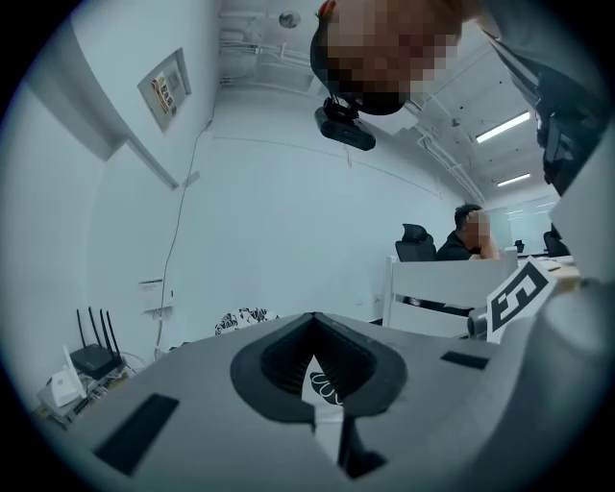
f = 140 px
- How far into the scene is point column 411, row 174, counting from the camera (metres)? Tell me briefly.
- It's roughly 1.76 meters from the lens.
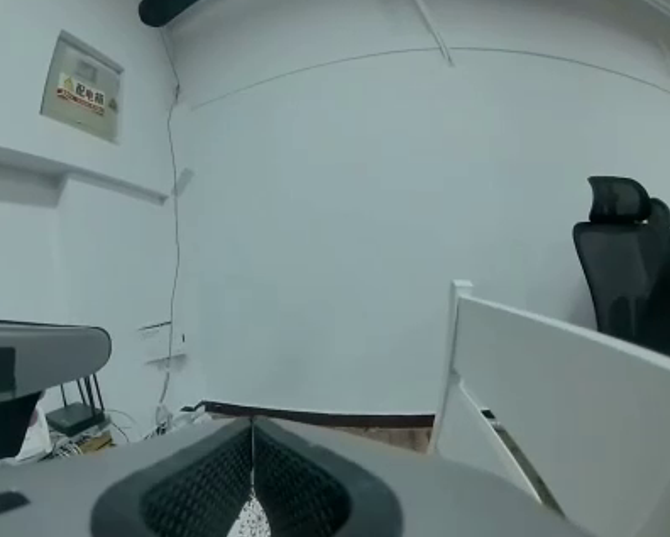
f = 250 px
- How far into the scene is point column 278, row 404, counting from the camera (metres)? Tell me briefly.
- It's roughly 1.32 meters from the lens.
